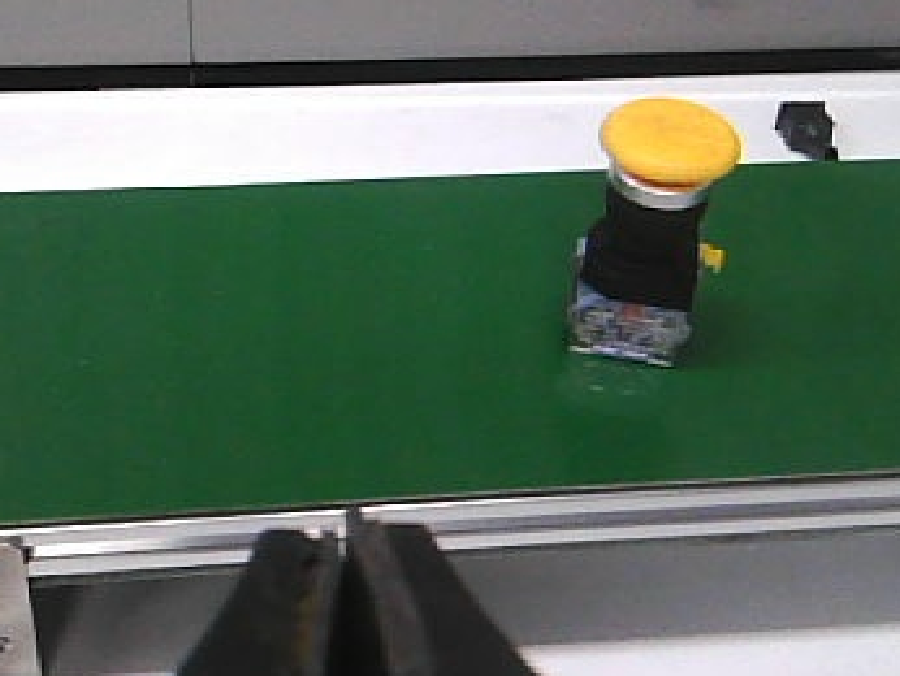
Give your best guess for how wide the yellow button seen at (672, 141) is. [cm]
3.9

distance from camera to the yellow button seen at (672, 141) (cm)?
36.1

